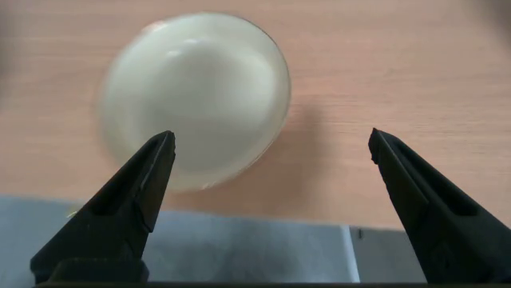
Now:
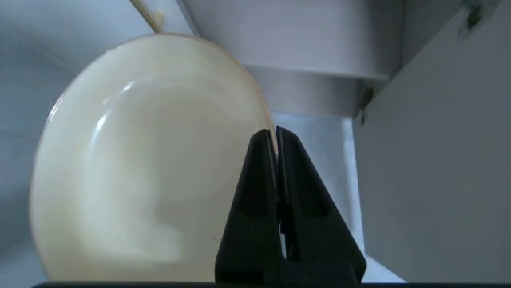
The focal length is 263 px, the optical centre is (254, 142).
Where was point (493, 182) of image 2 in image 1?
out of view
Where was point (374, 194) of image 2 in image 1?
out of view
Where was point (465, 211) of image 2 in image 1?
out of view
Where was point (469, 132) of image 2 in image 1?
out of view
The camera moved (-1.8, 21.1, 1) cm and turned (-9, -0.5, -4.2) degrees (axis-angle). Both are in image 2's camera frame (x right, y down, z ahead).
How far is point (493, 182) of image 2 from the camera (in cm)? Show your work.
In image 1: out of view, so can't triangulate
Depth by eye ~ 25.4 cm
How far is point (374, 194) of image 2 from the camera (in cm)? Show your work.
In image 1: out of view, so can't triangulate
Depth by eye ~ 61.2 cm
